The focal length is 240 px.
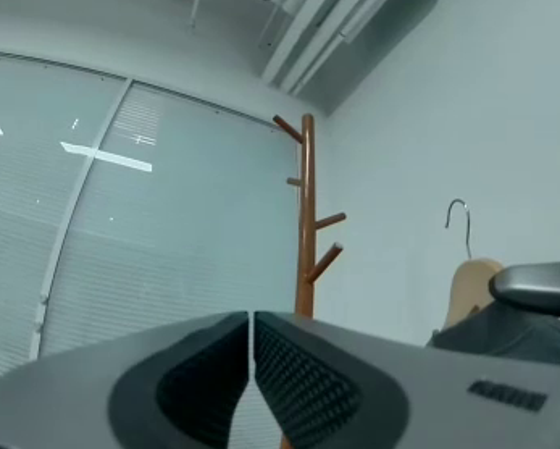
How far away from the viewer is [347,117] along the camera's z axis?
130.2 cm

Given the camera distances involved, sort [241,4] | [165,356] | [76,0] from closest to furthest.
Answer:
[165,356]
[76,0]
[241,4]

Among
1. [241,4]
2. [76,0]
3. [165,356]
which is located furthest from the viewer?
[241,4]

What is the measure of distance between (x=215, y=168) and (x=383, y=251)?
0.785 metres

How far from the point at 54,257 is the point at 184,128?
722 millimetres

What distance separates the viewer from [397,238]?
94.5 centimetres

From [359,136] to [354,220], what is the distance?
0.442 metres

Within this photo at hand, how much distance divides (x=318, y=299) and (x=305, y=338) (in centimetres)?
104.5

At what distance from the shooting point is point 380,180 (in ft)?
3.475

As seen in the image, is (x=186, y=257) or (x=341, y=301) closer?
(x=186, y=257)

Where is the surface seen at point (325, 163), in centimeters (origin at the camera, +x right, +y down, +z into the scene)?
(25.8, -33.5, 133.6)

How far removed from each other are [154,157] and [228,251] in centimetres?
47.6

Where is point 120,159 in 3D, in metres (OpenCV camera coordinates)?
(-0.602, -0.239, 0.779)

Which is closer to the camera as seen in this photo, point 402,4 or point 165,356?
point 165,356

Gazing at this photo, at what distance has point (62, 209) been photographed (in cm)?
63.4

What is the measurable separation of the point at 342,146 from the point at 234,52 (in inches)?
34.00

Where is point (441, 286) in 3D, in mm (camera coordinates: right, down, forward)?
(547, 218, 765)

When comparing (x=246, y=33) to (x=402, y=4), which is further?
(x=246, y=33)

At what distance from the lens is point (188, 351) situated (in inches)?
2.80

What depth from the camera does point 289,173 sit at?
1.204 metres

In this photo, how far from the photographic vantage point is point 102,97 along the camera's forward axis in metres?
0.780

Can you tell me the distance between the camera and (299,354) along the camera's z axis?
0.265ft

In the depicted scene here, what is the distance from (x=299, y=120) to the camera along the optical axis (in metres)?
1.337
